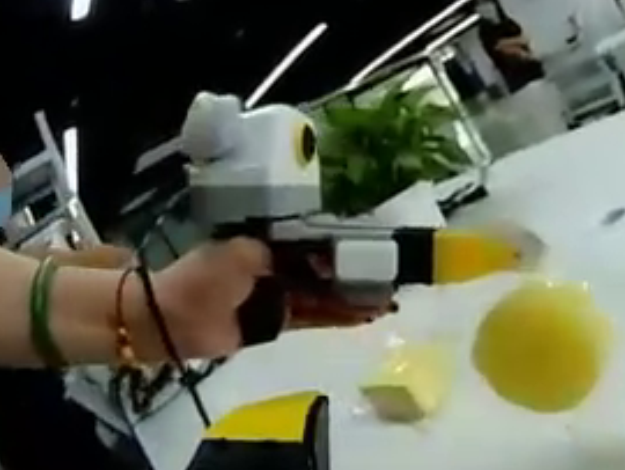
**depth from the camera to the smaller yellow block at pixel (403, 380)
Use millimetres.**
443 mm

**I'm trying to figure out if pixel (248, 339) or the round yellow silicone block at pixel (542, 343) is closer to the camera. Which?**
The round yellow silicone block at pixel (542, 343)

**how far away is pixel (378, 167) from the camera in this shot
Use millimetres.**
876 mm

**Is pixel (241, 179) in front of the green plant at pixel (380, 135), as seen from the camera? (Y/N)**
Y

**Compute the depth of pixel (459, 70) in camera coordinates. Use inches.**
197 in

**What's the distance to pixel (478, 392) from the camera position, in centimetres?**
42 cm

